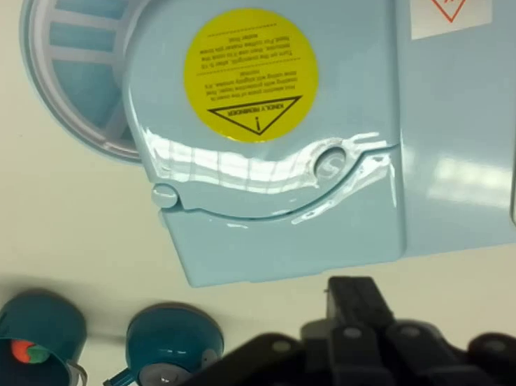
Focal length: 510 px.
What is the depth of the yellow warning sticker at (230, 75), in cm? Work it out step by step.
Physical size ~ 6.4 cm
Edge pixels: (183, 75), (317, 75)
Size in the image = 317 - 183 = 134 px
Depth = focal length * physical size / size in the image = 510 * 6.4 / 134 = 24.4 cm
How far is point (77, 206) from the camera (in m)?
0.547
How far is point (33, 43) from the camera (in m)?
0.263
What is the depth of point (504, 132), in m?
0.265
